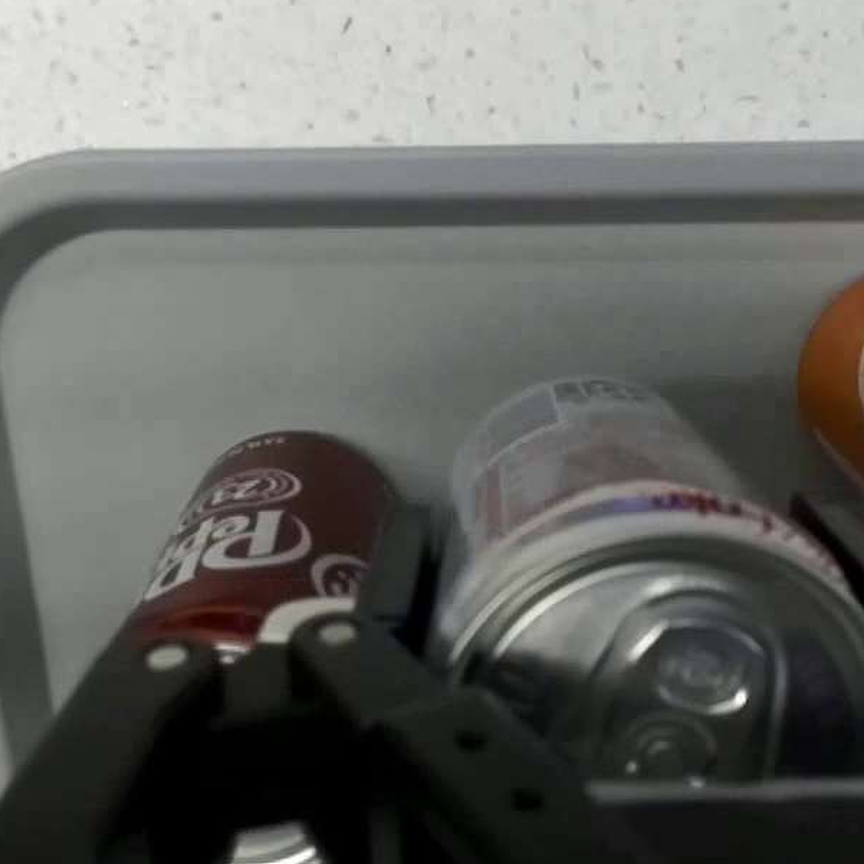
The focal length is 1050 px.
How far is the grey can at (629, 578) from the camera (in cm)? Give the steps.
True size ~ 4.6 cm
Opposite edges: (451, 573), (844, 584)
Size in pixels = sqrt((844 - 451)**2 + (584 - 573)**2) = 393 px
Depth = focal length * true size / size in pixels = 1050 * 4.6 / 393 = 12.3 cm
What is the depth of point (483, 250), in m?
0.26
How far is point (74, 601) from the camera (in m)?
0.30
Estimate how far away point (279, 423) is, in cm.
27.9
